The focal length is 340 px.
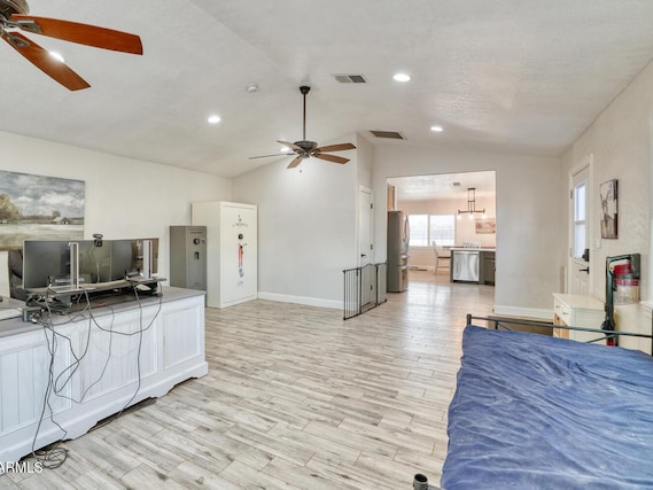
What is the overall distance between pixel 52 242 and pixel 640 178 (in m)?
4.32

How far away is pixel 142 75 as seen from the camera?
3.45 m

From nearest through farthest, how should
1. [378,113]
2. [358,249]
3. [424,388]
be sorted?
[424,388]
[378,113]
[358,249]

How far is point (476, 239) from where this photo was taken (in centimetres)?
1198

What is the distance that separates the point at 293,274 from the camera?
275 inches

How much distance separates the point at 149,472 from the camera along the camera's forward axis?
2015mm

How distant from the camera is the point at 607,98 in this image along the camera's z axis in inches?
118

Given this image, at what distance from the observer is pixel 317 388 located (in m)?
3.09

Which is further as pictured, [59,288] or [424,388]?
[424,388]

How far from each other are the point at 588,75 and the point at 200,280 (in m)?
6.26

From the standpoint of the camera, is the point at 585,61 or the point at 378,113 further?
the point at 378,113

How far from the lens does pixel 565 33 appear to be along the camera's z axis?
2.09 m

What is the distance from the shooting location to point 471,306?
6.54 m

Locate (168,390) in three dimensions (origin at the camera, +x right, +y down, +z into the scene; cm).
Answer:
(-141, 130, 300)

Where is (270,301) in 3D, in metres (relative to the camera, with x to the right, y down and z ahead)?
(-1.19, 1.19, 7.13)

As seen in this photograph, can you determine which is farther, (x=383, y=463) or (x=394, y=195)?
(x=394, y=195)

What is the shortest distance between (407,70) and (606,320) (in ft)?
9.08

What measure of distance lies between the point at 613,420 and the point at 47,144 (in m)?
6.27

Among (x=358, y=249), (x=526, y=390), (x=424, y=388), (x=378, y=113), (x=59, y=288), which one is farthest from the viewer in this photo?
(x=358, y=249)

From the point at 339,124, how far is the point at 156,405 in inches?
187

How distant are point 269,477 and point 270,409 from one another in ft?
2.57

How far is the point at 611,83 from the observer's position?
2.69 m

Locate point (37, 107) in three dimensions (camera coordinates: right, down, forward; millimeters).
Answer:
(-3225, -1537, 3758)
